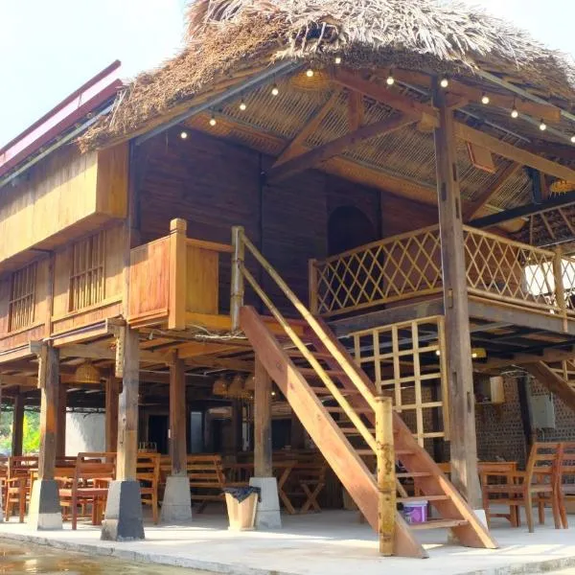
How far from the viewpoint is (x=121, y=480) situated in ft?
29.3

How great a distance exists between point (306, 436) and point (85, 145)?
815 cm

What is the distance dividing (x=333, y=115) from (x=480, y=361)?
16.2ft

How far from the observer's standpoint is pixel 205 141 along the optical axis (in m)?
11.2

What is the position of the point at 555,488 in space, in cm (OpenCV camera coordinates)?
(307, 230, 909)

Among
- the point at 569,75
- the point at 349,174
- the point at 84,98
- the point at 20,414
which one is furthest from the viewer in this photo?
the point at 20,414

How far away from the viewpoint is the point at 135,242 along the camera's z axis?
31.6ft

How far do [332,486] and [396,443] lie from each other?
5607 millimetres

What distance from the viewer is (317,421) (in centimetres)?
799

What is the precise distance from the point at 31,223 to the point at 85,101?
6.80 ft

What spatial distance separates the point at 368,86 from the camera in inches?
350

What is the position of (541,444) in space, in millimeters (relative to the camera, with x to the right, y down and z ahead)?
(2867, 1766, 8922)

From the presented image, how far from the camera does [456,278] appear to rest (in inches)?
331

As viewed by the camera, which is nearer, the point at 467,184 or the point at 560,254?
the point at 560,254

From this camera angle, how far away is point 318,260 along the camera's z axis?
1167 centimetres

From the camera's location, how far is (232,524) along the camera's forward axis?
381 inches

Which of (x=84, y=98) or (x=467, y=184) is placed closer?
(x=84, y=98)

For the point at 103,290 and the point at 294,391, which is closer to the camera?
the point at 294,391

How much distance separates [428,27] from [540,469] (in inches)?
196

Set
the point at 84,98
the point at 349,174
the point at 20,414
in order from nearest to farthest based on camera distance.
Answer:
the point at 84,98 < the point at 349,174 < the point at 20,414

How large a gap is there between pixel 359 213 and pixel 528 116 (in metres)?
4.26

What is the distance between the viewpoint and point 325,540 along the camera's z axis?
8383 millimetres

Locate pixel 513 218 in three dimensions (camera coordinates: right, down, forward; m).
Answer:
(3.47, -1.07, 12.17)
